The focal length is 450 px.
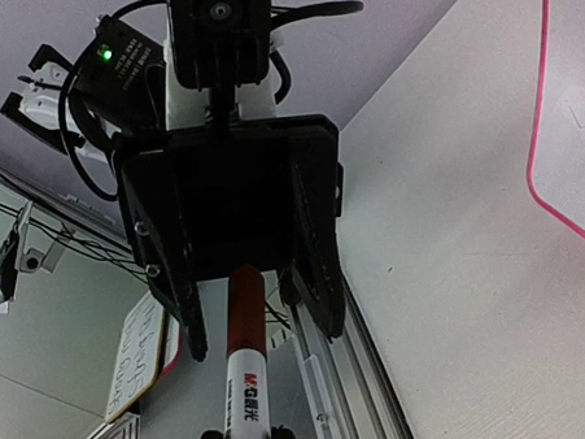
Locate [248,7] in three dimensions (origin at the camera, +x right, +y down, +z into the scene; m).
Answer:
(-0.014, -0.071, 0.139)

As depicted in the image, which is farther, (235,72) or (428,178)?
(428,178)

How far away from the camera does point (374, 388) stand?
0.430 meters

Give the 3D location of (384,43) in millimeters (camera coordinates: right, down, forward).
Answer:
(160, -296, 710)

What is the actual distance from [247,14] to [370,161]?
1.720ft

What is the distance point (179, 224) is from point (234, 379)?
67 millimetres

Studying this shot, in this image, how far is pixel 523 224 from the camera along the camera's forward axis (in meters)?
0.398

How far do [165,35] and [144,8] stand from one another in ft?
0.180

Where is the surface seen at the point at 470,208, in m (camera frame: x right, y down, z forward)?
(0.193, -0.012, 0.461)

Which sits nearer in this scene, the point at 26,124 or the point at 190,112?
the point at 190,112

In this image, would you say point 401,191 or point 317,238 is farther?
point 401,191

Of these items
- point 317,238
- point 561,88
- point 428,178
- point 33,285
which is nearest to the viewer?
point 317,238

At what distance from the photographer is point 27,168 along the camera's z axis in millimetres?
693

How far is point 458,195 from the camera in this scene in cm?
48.4

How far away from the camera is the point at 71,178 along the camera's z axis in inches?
28.60

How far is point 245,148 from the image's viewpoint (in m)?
0.180

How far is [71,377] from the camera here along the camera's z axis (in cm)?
156.3

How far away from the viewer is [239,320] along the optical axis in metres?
0.126

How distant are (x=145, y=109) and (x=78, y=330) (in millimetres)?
1473

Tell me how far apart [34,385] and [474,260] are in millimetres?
1793

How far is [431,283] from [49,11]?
65.7cm

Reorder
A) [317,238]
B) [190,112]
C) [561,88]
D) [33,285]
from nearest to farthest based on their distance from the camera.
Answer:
[317,238]
[190,112]
[561,88]
[33,285]

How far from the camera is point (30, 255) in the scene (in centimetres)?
80.4
